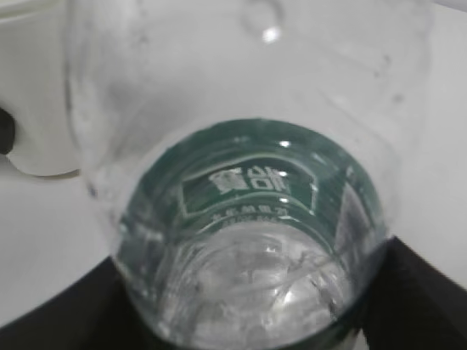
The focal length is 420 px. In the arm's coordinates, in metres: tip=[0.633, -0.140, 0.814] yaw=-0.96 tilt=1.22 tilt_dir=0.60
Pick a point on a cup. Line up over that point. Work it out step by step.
Cup: pixel (32, 72)
Going straight down, the gripper lands at: (251, 321)
Error right in the picture ~ -0.090 m
Error up in the picture ~ 0.076 m
Picture right, in the arm's axes = (cos(yaw), sin(yaw)) = (cos(-0.96), sin(-0.96)) = (0.574, -0.819)
Picture up, in the arm's axes = (-sin(yaw), cos(yaw)) = (0.819, 0.574)
Move = error right * picture right + error up * picture up = -0.090 * (0.574, -0.819) + 0.076 * (0.819, 0.574) = (0.011, 0.117) m
New position = tip + move = (0.633, -0.140) + (0.011, 0.117) = (0.644, -0.023) m
Length of the move = sqrt(0.011**2 + 0.117**2) = 0.118 m
Already lined up (within 0.02 m)? 0.118 >= 0.02, so no
